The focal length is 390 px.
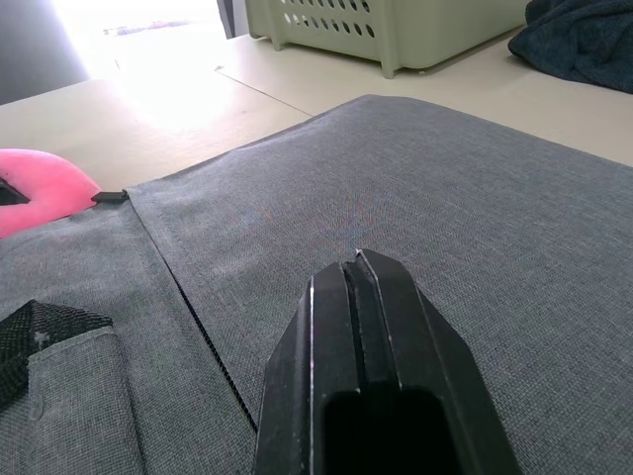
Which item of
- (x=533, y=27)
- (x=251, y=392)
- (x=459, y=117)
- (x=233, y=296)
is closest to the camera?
(x=251, y=392)

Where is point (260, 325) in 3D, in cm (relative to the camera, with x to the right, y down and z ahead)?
(-1.5, 2.4, 10.6)

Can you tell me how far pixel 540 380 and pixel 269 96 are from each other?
37.3cm

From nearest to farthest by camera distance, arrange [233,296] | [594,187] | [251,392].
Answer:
1. [251,392]
2. [233,296]
3. [594,187]

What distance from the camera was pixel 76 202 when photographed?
21.0 cm

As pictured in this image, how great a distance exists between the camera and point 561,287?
0.359 ft

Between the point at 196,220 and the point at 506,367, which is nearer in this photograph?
the point at 506,367

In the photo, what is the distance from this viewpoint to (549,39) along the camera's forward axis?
0.357 m

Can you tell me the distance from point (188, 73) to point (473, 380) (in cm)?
54.2

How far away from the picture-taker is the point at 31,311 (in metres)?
0.117

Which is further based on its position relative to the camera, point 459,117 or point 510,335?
point 459,117

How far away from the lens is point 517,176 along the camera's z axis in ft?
0.533

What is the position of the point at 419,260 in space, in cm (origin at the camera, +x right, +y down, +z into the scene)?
(3.4, 0.8, 12.4)

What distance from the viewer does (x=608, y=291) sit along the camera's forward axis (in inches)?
4.23

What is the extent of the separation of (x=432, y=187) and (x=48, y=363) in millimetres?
145

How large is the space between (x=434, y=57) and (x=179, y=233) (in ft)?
1.123

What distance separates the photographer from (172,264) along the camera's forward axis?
0.141 metres

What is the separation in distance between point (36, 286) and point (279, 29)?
496 millimetres

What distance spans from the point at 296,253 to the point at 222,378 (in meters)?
0.051

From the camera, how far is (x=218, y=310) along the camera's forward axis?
0.115 meters

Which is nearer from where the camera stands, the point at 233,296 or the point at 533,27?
the point at 233,296

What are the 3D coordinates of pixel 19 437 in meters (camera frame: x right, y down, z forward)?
(-0.068, 0.046, 0.089)

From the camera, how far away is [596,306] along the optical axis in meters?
0.103
